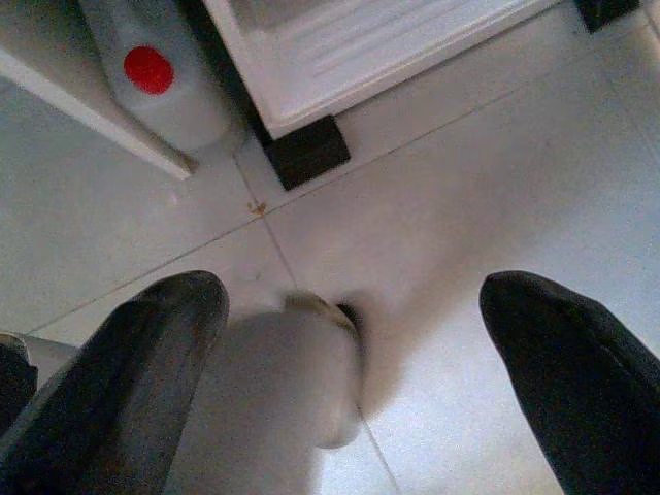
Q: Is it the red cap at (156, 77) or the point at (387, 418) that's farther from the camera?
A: Checking the red cap at (156, 77) against the point at (387, 418), the farther from the camera turns out to be the point at (387, 418).
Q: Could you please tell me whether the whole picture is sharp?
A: No, the pale object between the gripper's fingers looks blurred.
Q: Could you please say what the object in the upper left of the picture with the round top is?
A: A whitish plastic bottle or jug with a red cap
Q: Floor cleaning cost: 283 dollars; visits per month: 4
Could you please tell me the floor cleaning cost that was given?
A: The floor cleaning cost is 283 dollars.
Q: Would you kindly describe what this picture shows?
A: Two dark gripper fingers reach over a pale tiled floor, with a blurry light-coloured object between them and a white container and a white tray-like item with black feet near the top.
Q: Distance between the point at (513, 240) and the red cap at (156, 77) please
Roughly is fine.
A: The segment joining the point at (513, 240) and the red cap at (156, 77) has a length of 0.50 meters.
